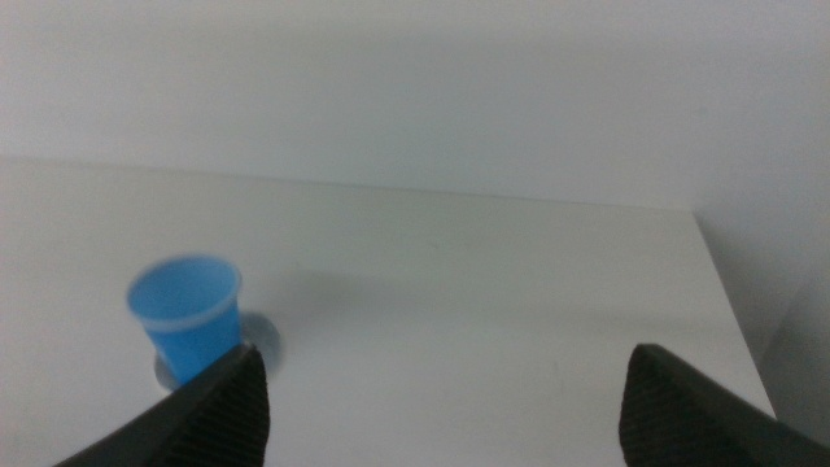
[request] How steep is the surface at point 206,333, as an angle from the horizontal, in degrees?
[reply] approximately 82 degrees
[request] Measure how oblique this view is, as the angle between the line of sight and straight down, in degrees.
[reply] approximately 54 degrees
